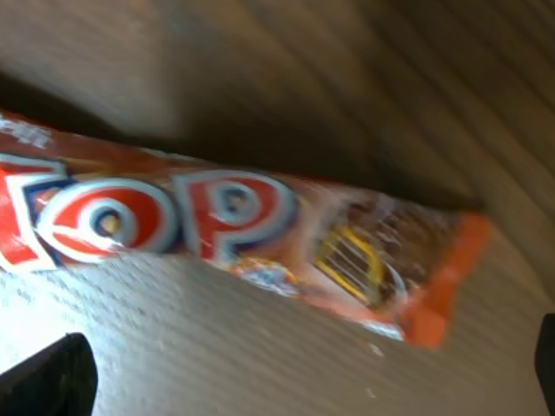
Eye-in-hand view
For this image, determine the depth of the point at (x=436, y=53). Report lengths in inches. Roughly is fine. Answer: Around 6 inches.
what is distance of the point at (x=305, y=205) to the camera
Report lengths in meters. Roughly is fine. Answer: Around 0.14 meters.
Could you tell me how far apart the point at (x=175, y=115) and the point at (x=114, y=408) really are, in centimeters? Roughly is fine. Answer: Around 10 centimeters.
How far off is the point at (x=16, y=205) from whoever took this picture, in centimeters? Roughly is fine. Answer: Around 12 centimeters.
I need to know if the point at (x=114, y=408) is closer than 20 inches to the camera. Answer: Yes.
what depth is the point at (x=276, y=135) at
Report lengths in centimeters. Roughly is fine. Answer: Around 16 centimeters.
